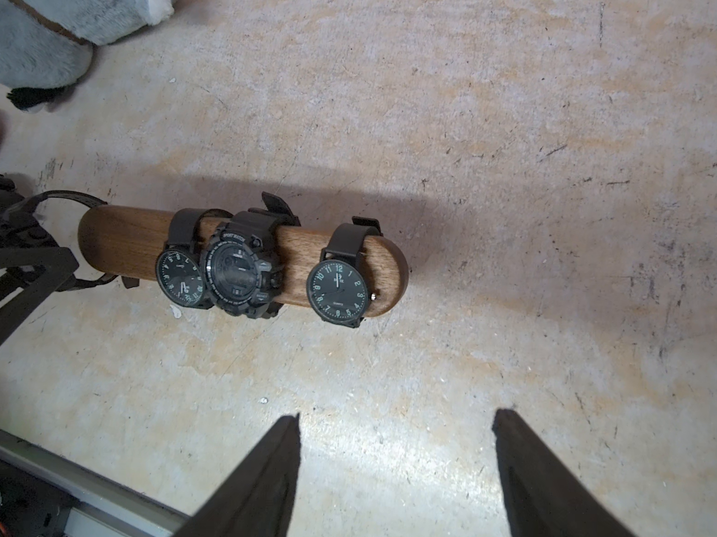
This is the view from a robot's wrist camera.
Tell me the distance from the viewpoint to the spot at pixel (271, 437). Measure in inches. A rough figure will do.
3
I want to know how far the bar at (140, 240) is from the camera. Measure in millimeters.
244
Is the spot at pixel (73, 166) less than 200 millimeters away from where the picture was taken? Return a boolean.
false
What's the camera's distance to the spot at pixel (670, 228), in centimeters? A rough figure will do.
22
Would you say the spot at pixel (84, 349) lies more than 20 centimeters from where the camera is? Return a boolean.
true
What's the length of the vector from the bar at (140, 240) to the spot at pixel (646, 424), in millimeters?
391
